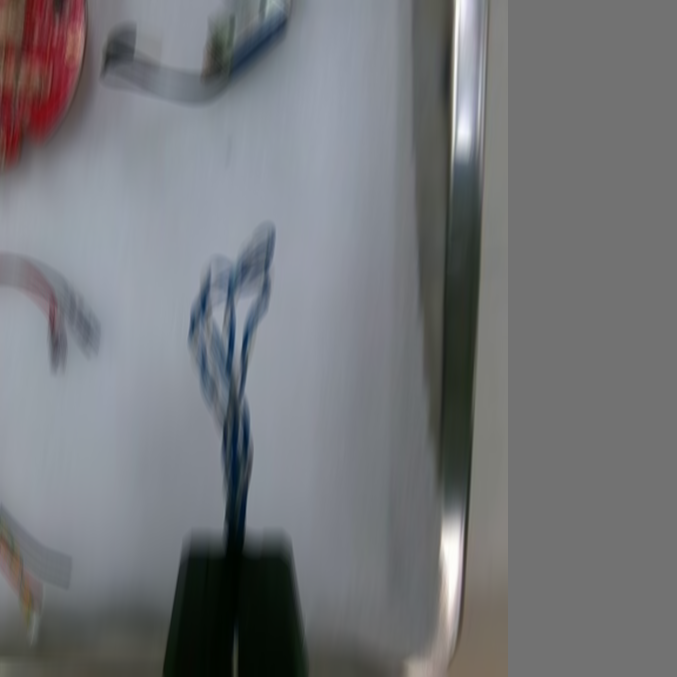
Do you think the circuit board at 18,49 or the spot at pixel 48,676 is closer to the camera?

The circuit board at 18,49

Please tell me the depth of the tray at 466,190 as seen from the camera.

6.7in

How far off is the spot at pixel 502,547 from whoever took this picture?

8.4in

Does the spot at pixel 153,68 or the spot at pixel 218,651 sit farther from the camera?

The spot at pixel 153,68

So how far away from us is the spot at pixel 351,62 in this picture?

7.0in

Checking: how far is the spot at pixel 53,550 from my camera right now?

8.3in

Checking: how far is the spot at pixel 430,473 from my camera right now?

8.0in

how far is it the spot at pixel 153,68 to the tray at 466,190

5.1in

